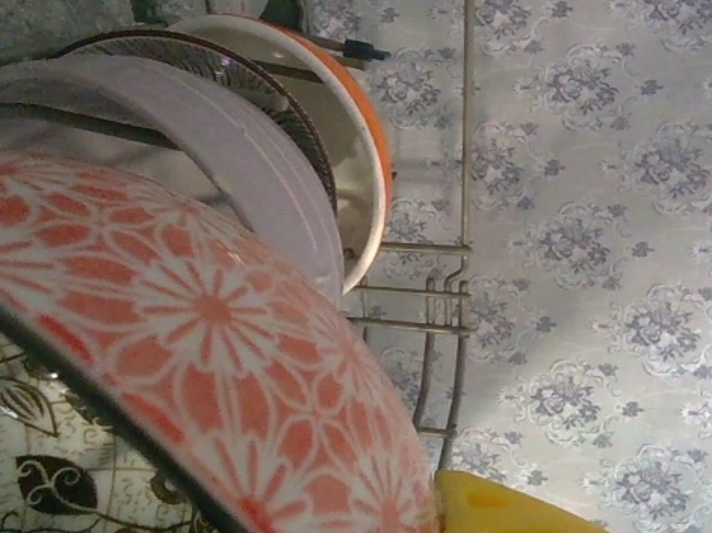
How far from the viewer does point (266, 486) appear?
49mm

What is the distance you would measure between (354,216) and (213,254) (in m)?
0.143

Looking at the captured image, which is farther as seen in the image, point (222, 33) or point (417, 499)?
point (222, 33)

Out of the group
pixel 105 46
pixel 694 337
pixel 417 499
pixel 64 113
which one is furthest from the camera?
pixel 694 337

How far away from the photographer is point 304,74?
0.203 meters

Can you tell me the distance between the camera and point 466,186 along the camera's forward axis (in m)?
0.437

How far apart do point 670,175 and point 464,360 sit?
19.9cm

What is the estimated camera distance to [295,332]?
65 millimetres

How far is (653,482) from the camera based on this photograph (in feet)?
1.330

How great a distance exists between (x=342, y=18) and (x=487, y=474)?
0.372m

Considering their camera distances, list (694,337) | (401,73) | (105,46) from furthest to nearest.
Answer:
(401,73) > (694,337) > (105,46)

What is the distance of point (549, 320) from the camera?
42.7cm

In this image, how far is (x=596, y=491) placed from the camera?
417 mm

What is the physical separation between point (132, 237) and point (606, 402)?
1.384 ft

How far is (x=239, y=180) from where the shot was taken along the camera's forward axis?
0.127m

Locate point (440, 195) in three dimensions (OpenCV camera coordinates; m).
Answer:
(0.065, -0.054, 0.450)

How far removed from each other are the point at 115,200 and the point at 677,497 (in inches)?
17.97

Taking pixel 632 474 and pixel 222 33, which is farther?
pixel 632 474

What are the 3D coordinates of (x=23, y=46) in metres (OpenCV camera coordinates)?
(-0.126, -0.084, 0.234)

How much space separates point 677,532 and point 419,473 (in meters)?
0.432

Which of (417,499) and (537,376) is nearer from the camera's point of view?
(417,499)

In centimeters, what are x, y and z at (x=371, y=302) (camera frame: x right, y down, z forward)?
(1.2, 2.9, 46.4)

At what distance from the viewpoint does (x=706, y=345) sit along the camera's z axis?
0.396 metres
